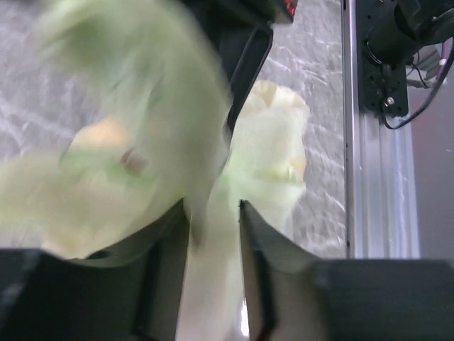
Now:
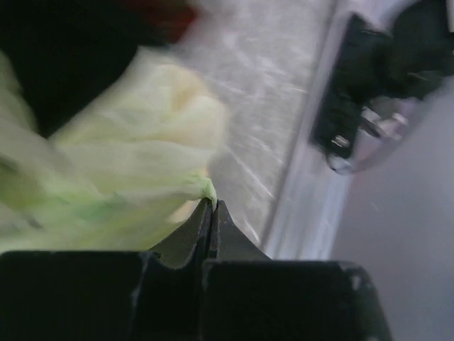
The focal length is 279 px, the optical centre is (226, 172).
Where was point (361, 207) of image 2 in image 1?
[434, 155]
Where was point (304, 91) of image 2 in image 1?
[340, 72]
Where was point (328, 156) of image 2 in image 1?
[385, 119]
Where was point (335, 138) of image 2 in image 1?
[387, 101]
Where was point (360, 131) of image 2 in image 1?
[408, 88]
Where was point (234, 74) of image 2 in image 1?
[278, 79]
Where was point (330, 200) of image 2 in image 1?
[400, 157]
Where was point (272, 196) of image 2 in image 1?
[343, 168]
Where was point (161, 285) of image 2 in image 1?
on the gripper
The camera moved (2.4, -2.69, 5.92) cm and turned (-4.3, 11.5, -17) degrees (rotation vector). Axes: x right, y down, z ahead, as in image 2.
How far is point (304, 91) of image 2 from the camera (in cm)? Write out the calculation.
Match in image 1: (340, 72)
Lens distortion: small
Without the rotation = (340, 72) rotated by (4.3, -11.5, 17) degrees = (307, 84)
Disparity in y = 84 − 91 = -7 px, too small to triangulate
Depth ≈ 34.8 cm
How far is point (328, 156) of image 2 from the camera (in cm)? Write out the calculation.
Match in image 1: (385, 119)
Lens distortion: small
Without the rotation = (385, 119) rotated by (4.3, -11.5, 17) degrees = (330, 140)
Disparity in y = 140 − 156 = -16 px
Pixels from centre = 140 − 172 = -32 px
Depth = (focal length × move down − pixels from centre × move ahead) ÷ disparity = (279 × (-2.69) − (-32) × 5.92) ÷ (-16) = (-750.51 − (-189.44)) ÷ (-16) = -561.07 ÷ (-16) = 35.1 cm
